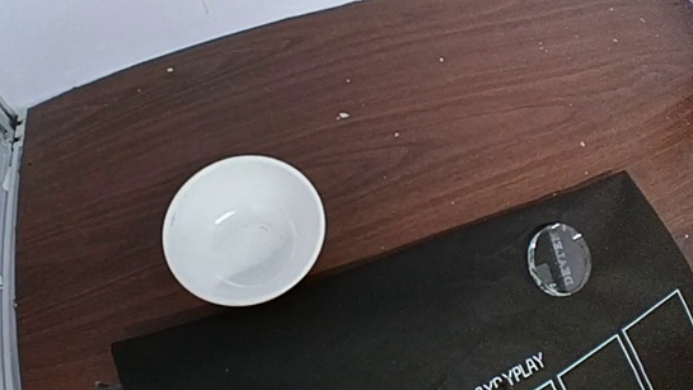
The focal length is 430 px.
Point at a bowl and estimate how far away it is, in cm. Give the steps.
Position in the image: (244, 222)
Edges: (163, 230), (324, 230)
Size in pixels = 324 - 163 = 161 px
Real size ≈ 11.7 cm
Depth = focal length · real size / size in pixels = 430 · 11.7 / 161 = 31.2 cm
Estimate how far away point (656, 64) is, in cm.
42.4
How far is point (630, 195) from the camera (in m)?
0.328
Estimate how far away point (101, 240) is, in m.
0.364
